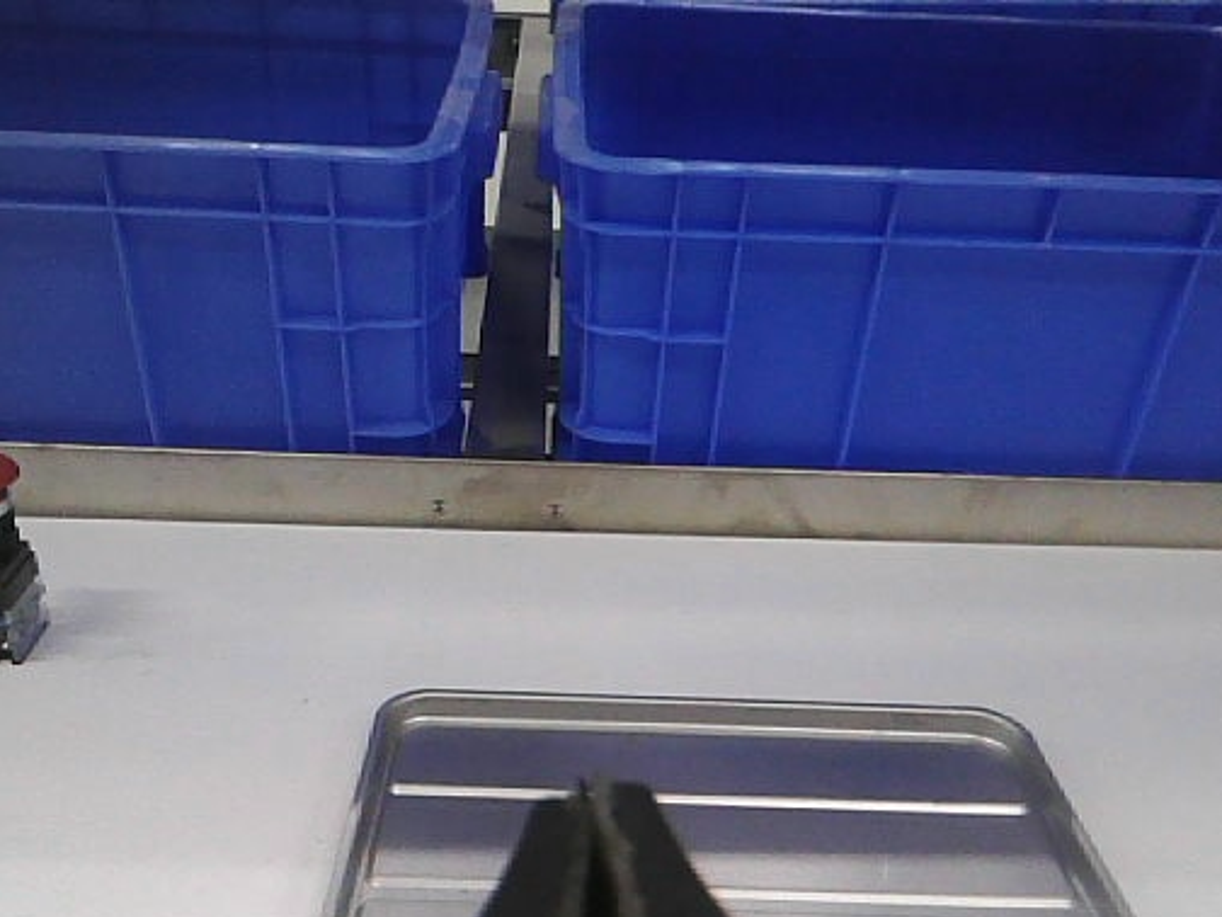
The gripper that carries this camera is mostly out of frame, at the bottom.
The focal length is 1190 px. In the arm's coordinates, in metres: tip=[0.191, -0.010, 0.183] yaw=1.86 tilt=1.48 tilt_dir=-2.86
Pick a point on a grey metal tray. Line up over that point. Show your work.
Grey metal tray: pixel (900, 855)
Spot straight below the gripper: below the image
Gap right in the image ≈ 0.101 m
Gap up in the image ≈ 0.216 m
Image right, in the arm's axes = (cos(yaw), sin(yaw)) = (cos(1.86), sin(1.86)) = (-0.285, 0.958)
Image up, in the arm's axes = (-sin(yaw), cos(yaw)) = (-0.958, -0.285)
Move = gap right × image right + gap up × image up = 0.101 × (-0.285, 0.958) + 0.216 × (-0.958, -0.285) = (-0.236, 0.035) m
Goal = tip + move = (0.191, -0.010) + (-0.236, 0.035) = (-0.045, 0.025) m
Distance to move = √((-0.236)² + 0.035²) = 0.239 m
Lined up before moving (within 0.02 m)? 0.239 ≥ 0.02, so no
